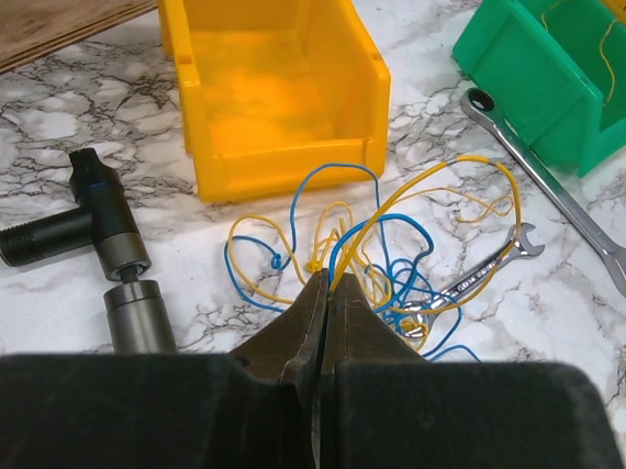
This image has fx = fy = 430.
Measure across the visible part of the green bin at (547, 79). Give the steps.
Real size ≈ 13.7 cm
Opposite edges: (504, 114), (606, 9)
Size in pixels = √((606 − 504)² + (114 − 9)²) = 146 px
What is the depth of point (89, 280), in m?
0.233
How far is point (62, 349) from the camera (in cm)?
21.5
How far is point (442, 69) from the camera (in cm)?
40.6
